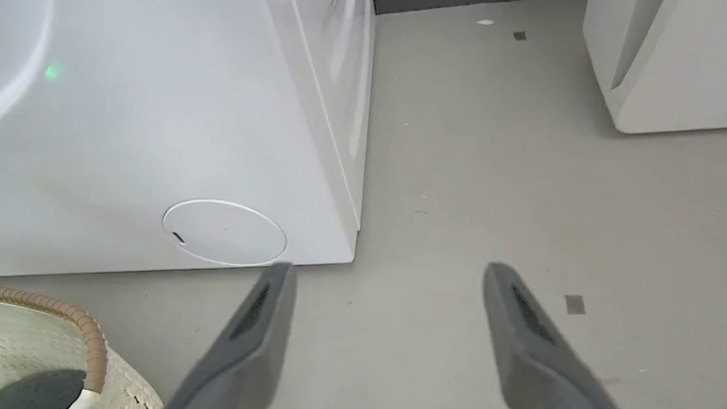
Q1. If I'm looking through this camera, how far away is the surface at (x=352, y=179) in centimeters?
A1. About 50.0 centimetres

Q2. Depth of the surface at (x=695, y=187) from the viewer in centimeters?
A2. About 50.9 centimetres

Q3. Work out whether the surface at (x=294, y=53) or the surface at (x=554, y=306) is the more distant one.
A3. The surface at (x=554, y=306)

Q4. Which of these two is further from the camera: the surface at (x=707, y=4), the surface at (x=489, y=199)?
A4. The surface at (x=489, y=199)

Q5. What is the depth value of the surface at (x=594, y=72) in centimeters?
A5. About 60.5 centimetres

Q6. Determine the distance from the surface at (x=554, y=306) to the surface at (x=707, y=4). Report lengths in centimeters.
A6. About 30.4 centimetres

